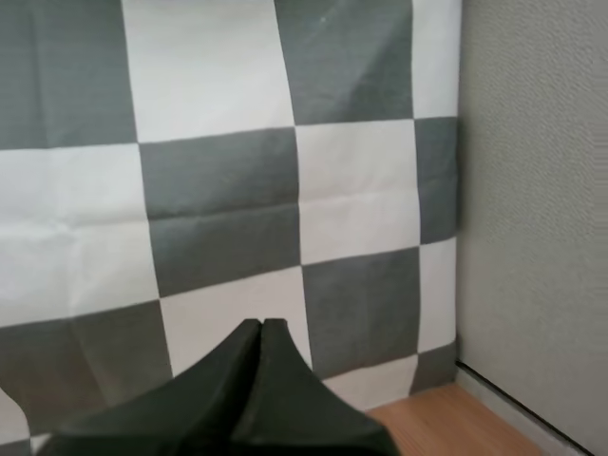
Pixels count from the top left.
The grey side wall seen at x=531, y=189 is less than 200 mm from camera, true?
no
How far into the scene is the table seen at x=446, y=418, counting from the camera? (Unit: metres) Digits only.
0.51
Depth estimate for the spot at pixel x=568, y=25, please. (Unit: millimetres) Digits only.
347
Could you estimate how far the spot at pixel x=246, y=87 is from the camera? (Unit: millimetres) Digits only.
378
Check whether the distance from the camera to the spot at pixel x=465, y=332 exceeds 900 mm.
no
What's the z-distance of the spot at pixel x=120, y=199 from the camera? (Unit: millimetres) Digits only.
347
